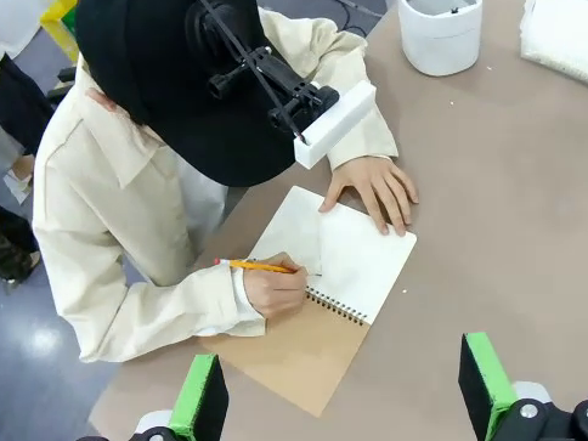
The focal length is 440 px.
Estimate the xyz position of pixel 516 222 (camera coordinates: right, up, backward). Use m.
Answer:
(0.316, -0.003, -0.570)

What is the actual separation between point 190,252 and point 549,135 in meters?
0.622

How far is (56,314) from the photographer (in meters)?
1.731

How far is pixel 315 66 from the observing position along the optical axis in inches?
27.65

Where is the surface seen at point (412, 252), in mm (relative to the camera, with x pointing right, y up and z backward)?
(164, -44, -593)

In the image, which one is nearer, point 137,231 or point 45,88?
point 137,231

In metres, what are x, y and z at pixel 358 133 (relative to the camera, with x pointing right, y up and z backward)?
(0.095, 0.128, -0.629)

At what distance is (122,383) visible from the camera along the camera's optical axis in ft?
2.022

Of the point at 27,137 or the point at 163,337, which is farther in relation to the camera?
the point at 27,137

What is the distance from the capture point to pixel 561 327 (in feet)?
1.624

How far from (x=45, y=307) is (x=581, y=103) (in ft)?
6.781

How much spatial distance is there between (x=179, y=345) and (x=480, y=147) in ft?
1.795

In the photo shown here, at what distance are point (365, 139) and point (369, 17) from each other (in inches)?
67.23

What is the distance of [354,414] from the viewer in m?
0.521

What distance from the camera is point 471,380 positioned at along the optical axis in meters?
0.115

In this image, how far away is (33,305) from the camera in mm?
1779

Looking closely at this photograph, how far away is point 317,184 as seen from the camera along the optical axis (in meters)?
0.675

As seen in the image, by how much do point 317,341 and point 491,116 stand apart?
0.446 meters

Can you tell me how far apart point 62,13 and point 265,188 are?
2334 millimetres

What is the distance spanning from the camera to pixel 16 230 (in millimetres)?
1784

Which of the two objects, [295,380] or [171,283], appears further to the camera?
[171,283]

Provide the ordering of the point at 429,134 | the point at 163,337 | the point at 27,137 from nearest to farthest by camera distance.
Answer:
the point at 163,337 < the point at 429,134 < the point at 27,137

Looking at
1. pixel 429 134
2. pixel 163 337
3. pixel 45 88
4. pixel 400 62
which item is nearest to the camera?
pixel 163 337
